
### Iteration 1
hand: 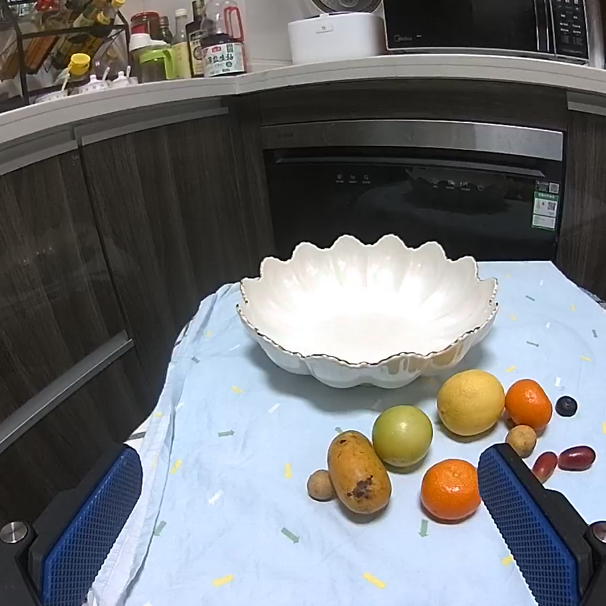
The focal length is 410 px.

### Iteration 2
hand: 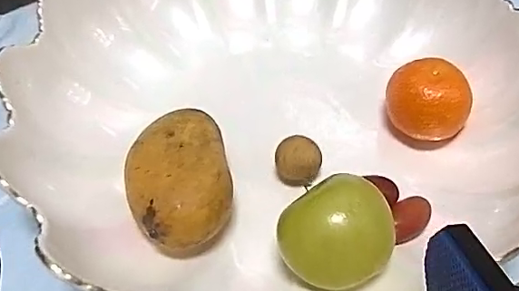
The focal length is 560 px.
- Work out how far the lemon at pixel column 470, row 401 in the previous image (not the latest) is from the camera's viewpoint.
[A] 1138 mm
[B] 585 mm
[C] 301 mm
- [C] 301 mm

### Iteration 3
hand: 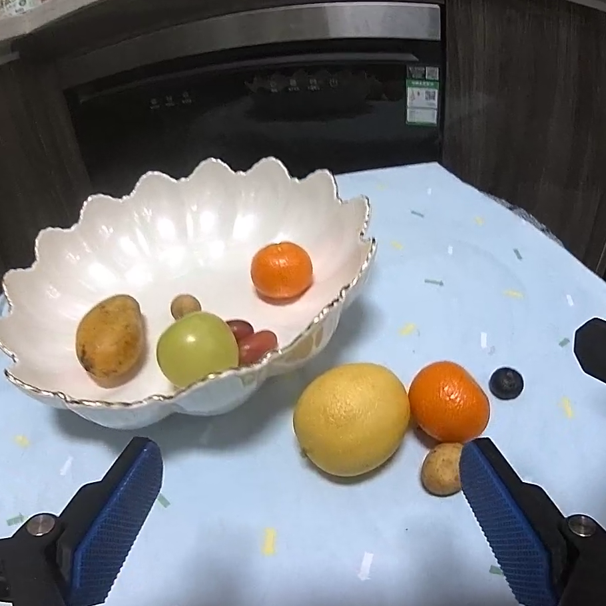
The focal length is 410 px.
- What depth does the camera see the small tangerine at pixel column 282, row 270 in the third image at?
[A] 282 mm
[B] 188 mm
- [A] 282 mm
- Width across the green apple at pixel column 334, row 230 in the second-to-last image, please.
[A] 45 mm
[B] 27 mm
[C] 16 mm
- [A] 45 mm
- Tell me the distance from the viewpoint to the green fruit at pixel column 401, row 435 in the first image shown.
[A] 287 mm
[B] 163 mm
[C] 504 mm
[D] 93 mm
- [A] 287 mm
